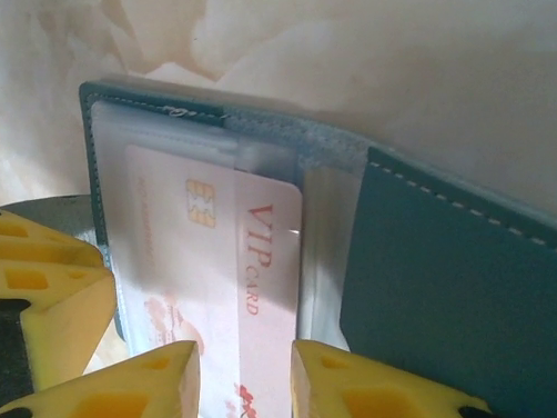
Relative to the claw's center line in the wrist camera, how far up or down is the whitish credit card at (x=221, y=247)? 12 millimeters up in the wrist view.
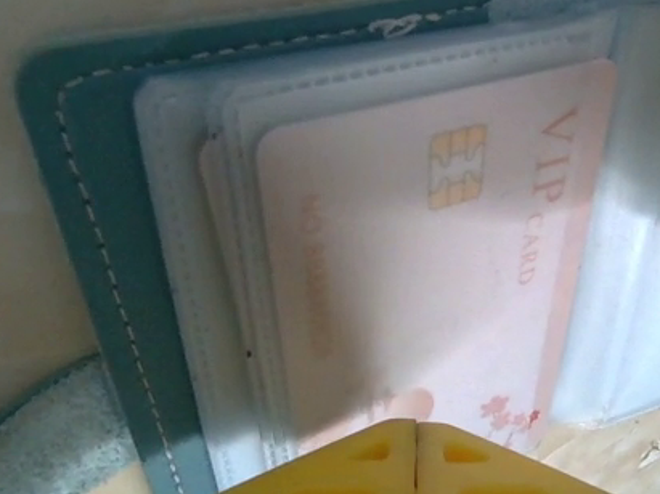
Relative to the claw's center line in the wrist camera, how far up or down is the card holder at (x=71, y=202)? 44 millimeters up in the wrist view.
